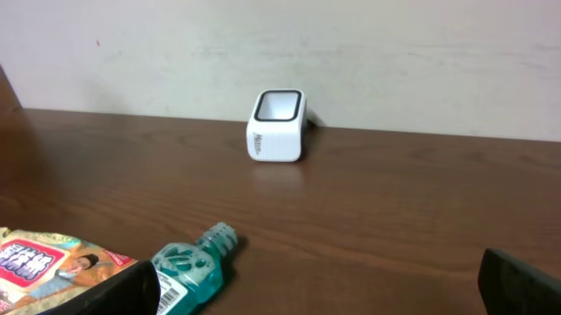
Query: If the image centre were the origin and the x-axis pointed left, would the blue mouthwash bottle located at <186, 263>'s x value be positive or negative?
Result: Positive
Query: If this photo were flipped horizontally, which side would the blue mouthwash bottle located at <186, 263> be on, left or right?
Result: Right
